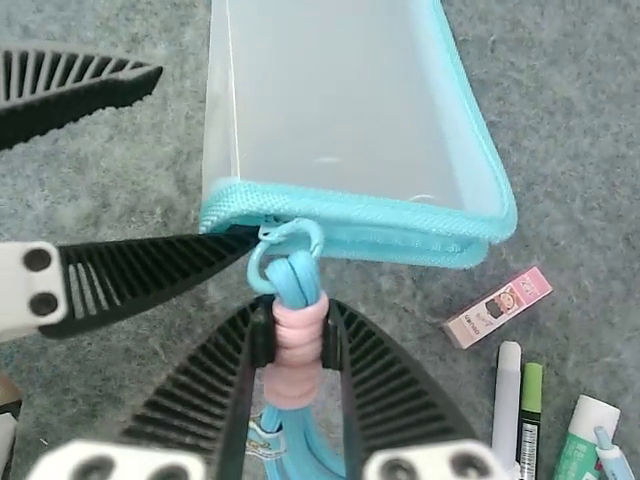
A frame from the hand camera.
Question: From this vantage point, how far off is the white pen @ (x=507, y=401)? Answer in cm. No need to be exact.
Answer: 24 cm

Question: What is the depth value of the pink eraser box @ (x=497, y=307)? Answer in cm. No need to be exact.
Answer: 24 cm

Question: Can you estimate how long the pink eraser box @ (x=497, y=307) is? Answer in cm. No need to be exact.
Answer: 6 cm

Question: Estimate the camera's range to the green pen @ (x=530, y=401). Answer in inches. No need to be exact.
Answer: 10 in

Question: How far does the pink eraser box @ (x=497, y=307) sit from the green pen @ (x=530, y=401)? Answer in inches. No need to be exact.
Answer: 2 in

